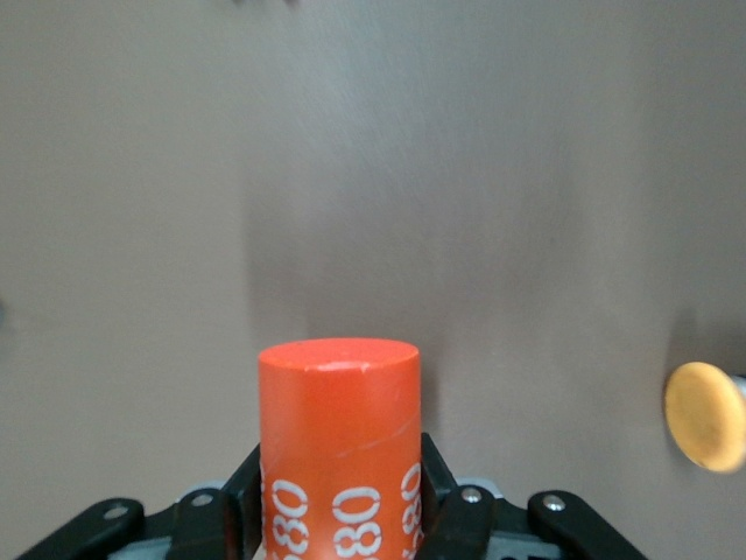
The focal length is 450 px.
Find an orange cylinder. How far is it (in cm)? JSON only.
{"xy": [338, 397], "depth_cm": 10.5}
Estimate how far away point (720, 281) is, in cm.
18.1
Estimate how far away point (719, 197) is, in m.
0.18
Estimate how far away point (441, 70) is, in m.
0.19
